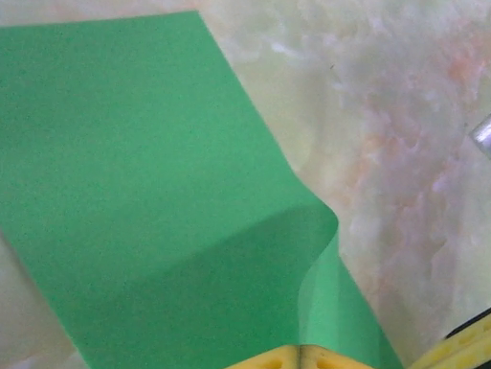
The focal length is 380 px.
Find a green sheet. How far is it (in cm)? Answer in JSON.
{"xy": [151, 205], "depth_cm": 12.5}
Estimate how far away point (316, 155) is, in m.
0.168
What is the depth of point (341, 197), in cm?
16.8
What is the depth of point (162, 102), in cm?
13.8
